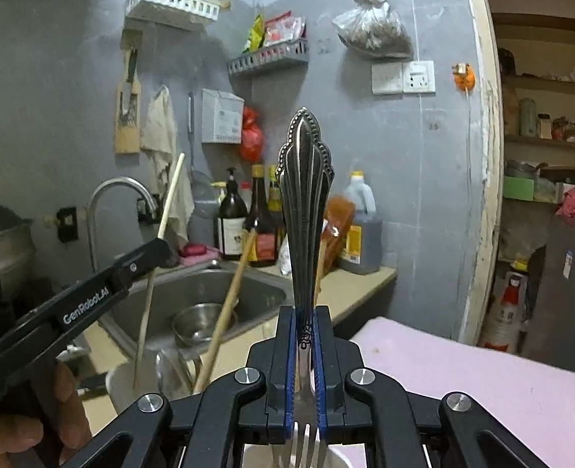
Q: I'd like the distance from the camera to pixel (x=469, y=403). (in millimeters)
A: 61 millimeters
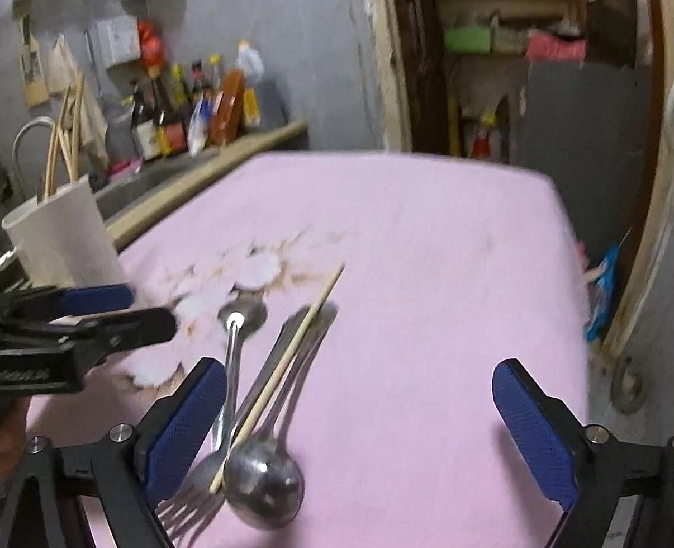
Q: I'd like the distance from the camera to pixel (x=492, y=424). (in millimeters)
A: 142 millimeters
